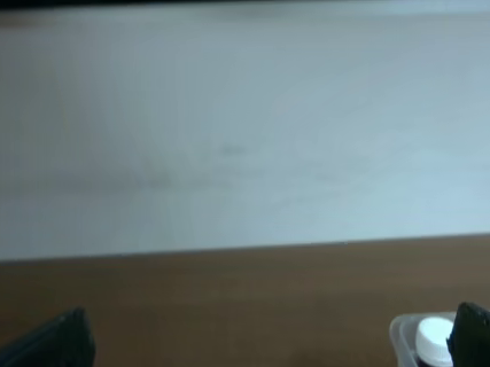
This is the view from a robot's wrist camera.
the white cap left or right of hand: Right.
